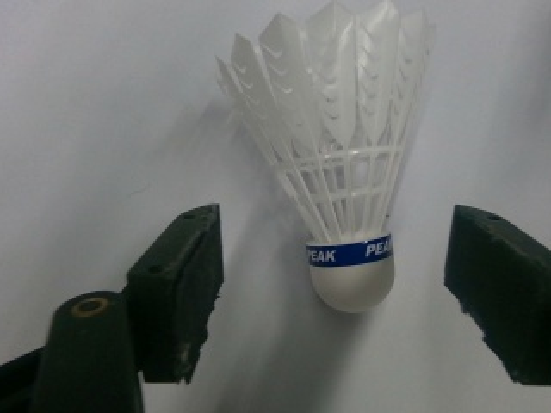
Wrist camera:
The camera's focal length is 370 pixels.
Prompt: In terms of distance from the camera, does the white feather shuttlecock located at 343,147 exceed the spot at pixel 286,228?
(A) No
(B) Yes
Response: (A)

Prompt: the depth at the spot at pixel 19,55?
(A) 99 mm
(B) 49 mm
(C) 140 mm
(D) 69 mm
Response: (C)

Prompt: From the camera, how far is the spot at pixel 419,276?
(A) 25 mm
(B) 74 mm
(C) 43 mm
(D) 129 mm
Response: (D)

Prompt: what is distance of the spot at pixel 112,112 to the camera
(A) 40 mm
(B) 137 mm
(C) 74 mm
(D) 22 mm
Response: (B)

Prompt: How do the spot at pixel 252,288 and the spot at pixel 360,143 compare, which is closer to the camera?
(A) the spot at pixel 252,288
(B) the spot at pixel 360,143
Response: (B)

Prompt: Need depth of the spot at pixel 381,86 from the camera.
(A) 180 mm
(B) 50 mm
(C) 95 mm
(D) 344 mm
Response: (C)

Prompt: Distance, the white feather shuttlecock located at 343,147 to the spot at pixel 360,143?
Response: 5 mm

